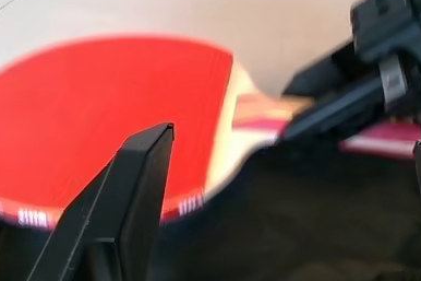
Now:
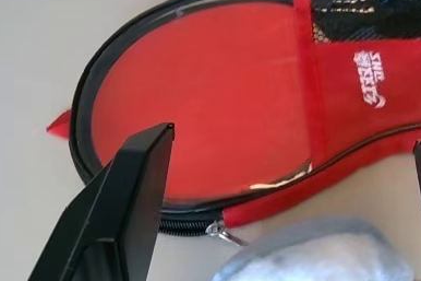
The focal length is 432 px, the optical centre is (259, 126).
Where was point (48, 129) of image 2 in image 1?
out of view
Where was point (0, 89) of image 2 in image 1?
out of view
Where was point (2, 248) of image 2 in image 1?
out of view
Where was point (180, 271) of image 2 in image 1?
out of view
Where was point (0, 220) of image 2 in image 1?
out of view
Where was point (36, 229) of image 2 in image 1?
out of view
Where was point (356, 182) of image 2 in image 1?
out of view
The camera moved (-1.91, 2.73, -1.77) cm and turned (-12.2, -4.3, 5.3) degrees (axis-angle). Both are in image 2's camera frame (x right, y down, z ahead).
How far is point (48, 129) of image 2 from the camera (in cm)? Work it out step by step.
Match in image 1: out of view, so can't triangulate
Estimated depth ≈ 29.4 cm
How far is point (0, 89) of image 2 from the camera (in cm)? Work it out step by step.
Match in image 1: out of view, so can't triangulate
Estimated depth ≈ 32.4 cm
